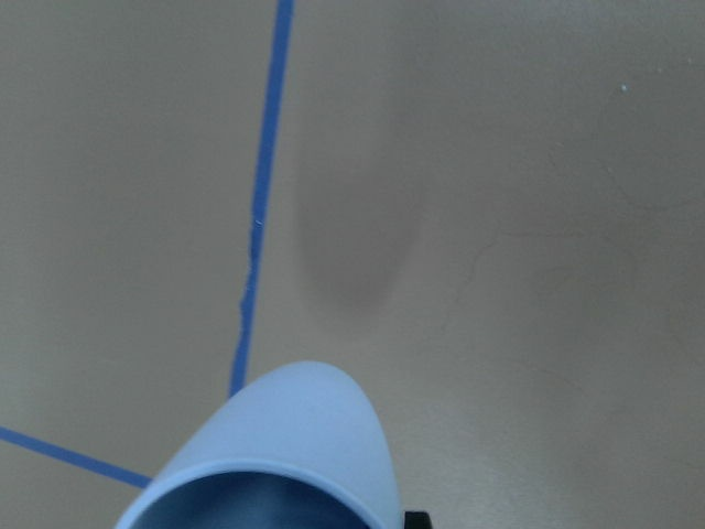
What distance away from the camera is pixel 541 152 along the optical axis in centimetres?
27.1

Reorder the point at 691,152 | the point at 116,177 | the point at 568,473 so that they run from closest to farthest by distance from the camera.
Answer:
the point at 691,152, the point at 568,473, the point at 116,177

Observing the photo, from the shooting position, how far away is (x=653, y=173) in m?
0.258

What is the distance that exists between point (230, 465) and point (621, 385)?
0.764ft

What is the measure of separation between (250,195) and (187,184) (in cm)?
4.5

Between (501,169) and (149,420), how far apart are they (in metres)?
0.288

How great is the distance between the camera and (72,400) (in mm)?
374

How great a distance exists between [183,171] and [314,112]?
0.095m

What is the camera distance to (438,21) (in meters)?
0.276

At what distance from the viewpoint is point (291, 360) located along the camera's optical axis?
0.324 m

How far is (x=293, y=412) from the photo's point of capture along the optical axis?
14.5cm

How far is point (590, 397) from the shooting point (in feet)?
0.916

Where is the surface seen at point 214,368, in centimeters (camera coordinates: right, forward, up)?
(-9.2, 33.9, -7.1)

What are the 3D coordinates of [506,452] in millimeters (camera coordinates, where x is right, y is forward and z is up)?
(89, 295, -110)

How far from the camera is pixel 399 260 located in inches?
11.73

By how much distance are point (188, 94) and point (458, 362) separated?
23.3 centimetres

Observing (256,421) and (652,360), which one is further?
(652,360)

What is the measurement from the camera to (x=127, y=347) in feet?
1.165

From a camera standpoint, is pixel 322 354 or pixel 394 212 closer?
pixel 394 212

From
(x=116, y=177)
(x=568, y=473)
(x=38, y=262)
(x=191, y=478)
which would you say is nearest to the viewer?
(x=191, y=478)

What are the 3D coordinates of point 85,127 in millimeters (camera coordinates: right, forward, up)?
(-180, 342, 91)

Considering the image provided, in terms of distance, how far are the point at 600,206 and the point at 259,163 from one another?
0.642 feet

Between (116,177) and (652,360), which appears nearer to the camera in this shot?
(652,360)
